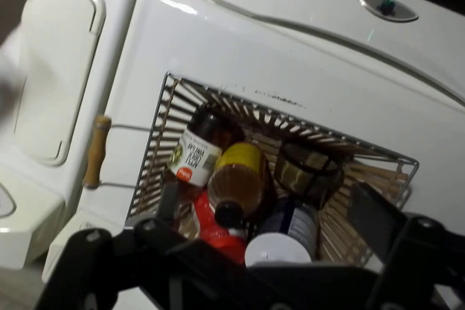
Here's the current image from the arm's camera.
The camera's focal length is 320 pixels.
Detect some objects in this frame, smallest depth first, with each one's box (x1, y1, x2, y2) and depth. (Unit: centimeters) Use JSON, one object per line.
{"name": "red bottle", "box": [193, 191, 246, 264], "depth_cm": 41.2}
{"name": "metal wire basket", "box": [128, 74, 418, 266], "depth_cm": 42.1}
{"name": "dark glass jar", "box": [166, 108, 243, 188], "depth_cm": 43.4}

